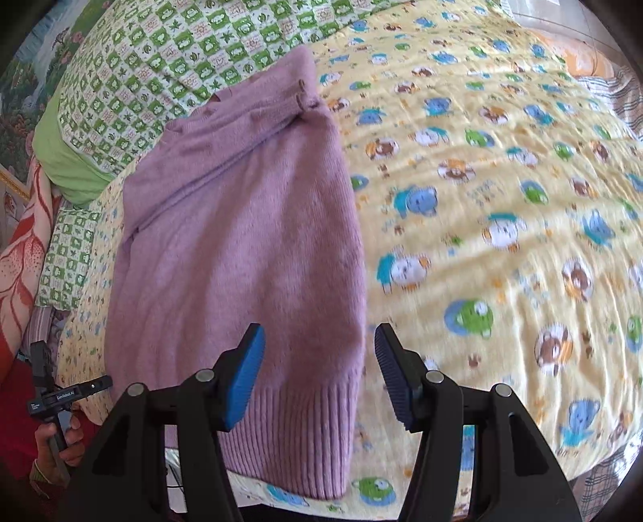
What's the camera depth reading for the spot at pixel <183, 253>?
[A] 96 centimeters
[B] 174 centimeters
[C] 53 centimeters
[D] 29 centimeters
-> [D] 29 centimeters
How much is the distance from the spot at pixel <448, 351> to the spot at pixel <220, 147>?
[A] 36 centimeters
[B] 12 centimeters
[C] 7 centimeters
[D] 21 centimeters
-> [A] 36 centimeters
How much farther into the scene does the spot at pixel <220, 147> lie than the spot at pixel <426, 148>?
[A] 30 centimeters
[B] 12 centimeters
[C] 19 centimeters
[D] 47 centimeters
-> [B] 12 centimeters
